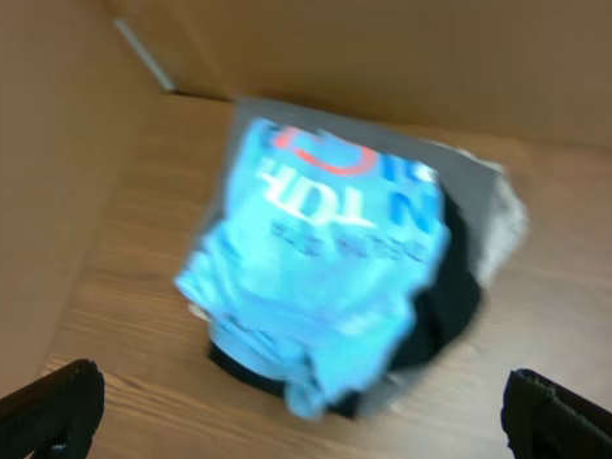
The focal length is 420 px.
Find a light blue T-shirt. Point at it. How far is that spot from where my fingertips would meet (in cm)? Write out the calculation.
Where the fingertips would meet: at (301, 385), depth ≈ 9.5 cm
Light blue T-shirt: at (313, 260), depth ≈ 33.7 cm
Ahead = object depth - fingertip depth = 33.7 - 9.5 = 24.2 cm
Right of the fingertips ≈ 0.7 cm
Down from the fingertips ≈ -1.4 cm
Straight-line distance = sqrt(ahead^2 + right^2 + down^2) = sqrt(24.2^2 + 0.7^2 + (-1.4)^2) = 24.3 cm
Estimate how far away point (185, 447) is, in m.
0.440
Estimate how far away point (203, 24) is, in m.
0.448
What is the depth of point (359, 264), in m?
0.320
